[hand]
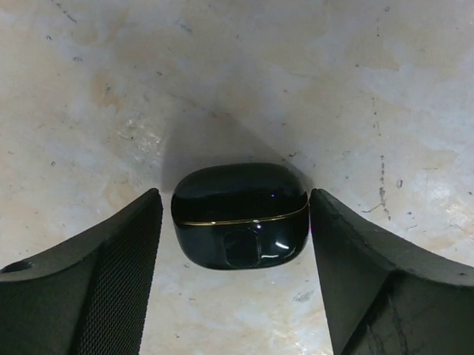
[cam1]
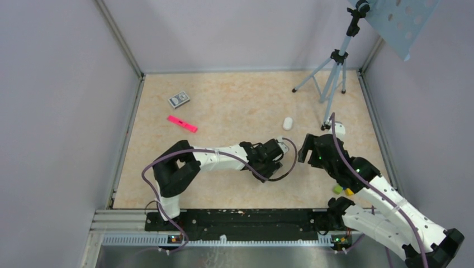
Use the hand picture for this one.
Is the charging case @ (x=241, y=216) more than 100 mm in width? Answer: no
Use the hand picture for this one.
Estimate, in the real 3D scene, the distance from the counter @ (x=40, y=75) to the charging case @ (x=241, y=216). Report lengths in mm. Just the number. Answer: 92
